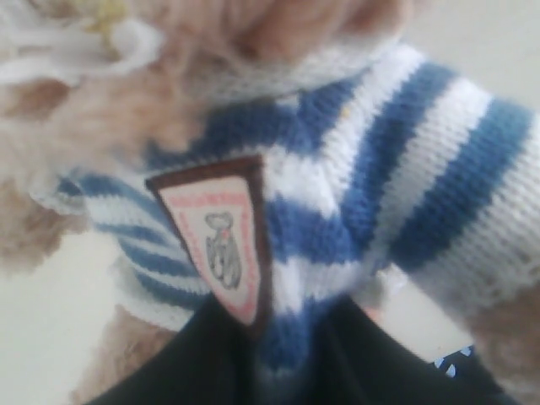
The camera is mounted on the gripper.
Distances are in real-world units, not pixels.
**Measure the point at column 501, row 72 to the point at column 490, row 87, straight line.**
about 0.9 cm

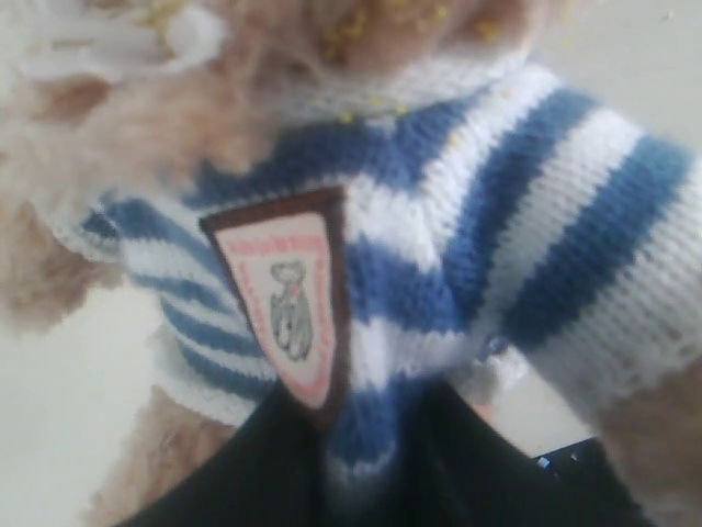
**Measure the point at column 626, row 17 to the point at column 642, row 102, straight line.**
about 3.5 cm

